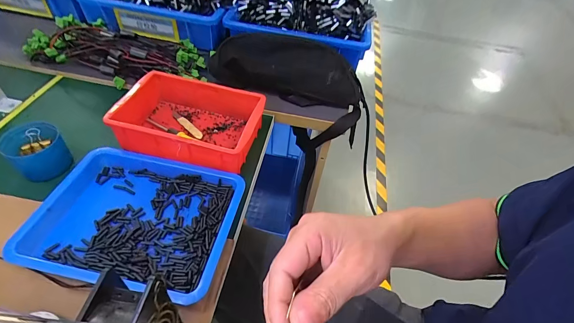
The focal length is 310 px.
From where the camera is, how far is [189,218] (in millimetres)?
393

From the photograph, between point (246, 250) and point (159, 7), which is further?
point (159, 7)

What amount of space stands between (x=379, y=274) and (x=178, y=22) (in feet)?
2.054

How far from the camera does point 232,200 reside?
0.408 meters

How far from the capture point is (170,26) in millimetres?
648

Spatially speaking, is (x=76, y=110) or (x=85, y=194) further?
(x=76, y=110)

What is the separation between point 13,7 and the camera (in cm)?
70.8

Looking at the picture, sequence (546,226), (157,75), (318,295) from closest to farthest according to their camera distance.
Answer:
1. (318,295)
2. (546,226)
3. (157,75)

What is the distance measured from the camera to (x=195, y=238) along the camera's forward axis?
37.1cm

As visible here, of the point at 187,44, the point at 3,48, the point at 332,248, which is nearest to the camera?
the point at 332,248

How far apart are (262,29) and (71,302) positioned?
1.756 ft

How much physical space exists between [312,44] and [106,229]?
43.6 centimetres

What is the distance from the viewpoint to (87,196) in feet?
1.323

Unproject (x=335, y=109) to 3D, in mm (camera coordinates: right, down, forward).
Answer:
(90, -96, 583)

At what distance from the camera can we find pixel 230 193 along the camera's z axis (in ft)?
1.371

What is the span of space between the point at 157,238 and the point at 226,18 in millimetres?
455

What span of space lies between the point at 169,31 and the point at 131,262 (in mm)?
497

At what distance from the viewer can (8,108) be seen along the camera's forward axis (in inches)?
20.05

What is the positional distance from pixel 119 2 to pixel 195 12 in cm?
16.8

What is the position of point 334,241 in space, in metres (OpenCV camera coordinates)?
(0.036, 0.061, 0.240)

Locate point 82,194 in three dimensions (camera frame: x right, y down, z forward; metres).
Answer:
(-0.261, 0.042, 0.402)

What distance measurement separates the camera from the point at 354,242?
9.60 inches
